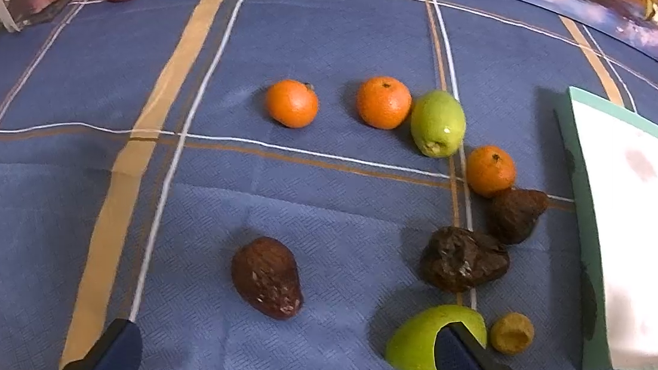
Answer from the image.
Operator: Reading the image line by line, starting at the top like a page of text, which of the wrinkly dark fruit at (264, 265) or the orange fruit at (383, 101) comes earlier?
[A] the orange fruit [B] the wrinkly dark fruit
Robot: [A] the orange fruit
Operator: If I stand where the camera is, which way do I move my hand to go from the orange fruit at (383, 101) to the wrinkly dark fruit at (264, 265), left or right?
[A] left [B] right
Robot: [A] left
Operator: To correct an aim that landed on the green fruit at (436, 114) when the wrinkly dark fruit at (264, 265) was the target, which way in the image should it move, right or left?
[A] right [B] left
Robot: [B] left
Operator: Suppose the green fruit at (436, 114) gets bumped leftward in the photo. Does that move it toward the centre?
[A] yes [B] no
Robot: [A] yes
